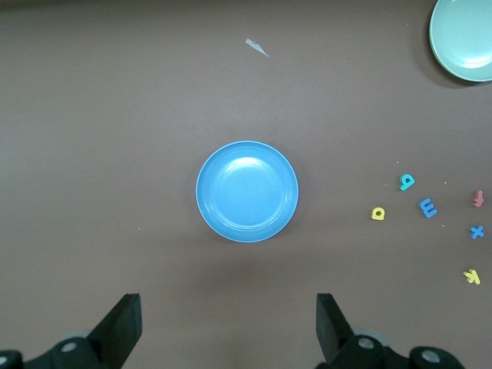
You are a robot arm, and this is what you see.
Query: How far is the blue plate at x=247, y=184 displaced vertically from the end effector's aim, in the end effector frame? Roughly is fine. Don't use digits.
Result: up three centimetres
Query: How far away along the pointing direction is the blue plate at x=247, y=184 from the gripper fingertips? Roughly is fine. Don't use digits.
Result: forty-three centimetres
